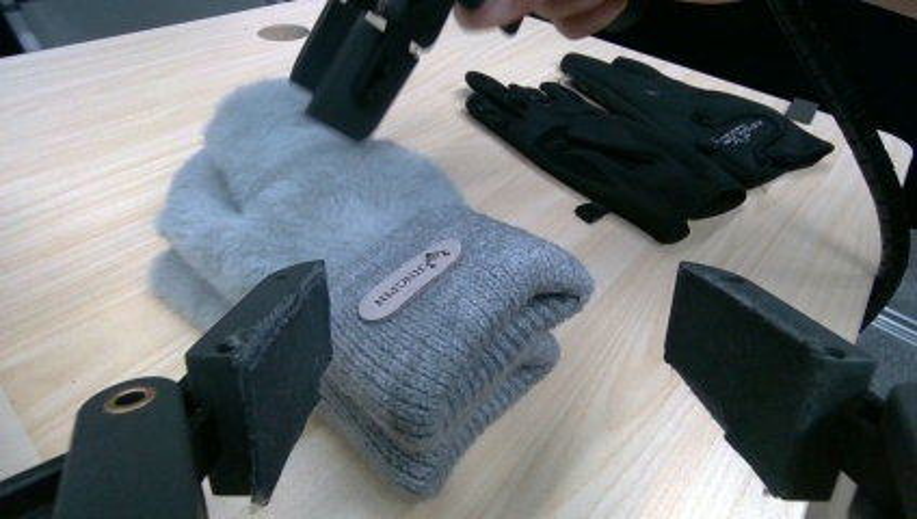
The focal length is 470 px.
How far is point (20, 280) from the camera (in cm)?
22.0
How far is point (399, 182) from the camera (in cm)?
18.2
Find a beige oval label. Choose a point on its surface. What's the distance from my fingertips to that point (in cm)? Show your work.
Where the fingertips would meet: at (499, 290), depth: about 11.4 cm
Beige oval label: at (409, 280), depth: about 14.3 cm
Forward = object depth - fingertip depth = 14.3 - 11.4 = 2.9 cm
Right of the fingertips: about -2.4 cm
Down from the fingertips: about -0.1 cm
Straight-line distance = sqrt(forward^2 + right^2 + down^2) = sqrt(2.9^2 + (-2.4)^2 + (-0.1)^2) = 3.8 cm
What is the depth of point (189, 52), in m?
0.41
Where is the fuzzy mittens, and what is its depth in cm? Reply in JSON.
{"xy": [323, 217], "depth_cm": 17.1}
